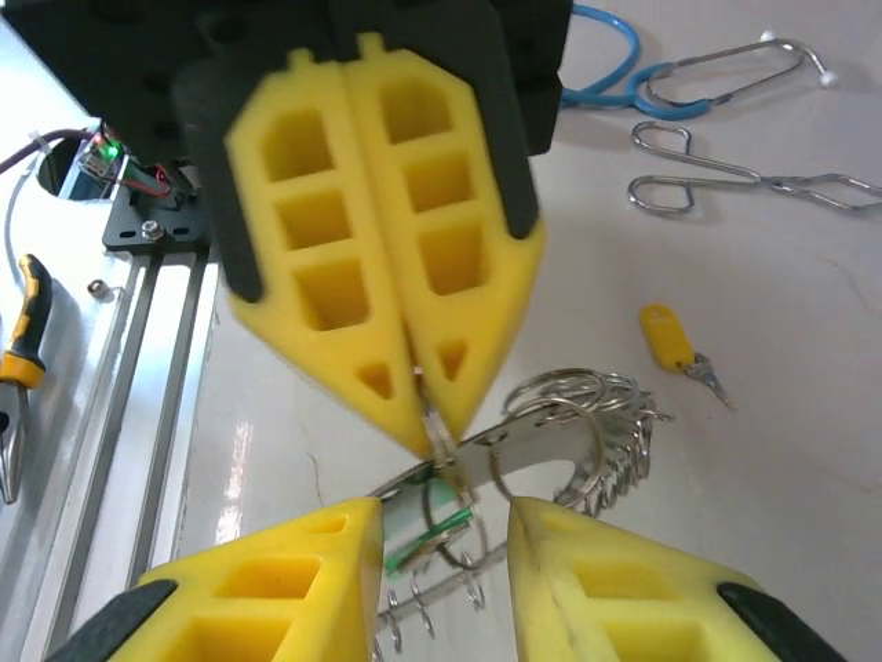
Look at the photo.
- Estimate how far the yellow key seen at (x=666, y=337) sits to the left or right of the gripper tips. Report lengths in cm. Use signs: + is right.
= 13.1
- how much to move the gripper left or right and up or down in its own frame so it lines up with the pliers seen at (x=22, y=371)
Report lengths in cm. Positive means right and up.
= -22.8, -7.8
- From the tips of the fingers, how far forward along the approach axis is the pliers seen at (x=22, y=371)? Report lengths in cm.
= 17.9
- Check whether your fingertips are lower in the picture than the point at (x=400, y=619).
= no
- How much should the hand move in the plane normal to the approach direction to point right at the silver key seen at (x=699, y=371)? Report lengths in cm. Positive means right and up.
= 14.7, -8.8
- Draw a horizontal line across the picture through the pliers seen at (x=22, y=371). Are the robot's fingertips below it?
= yes
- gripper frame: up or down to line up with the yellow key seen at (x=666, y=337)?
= down
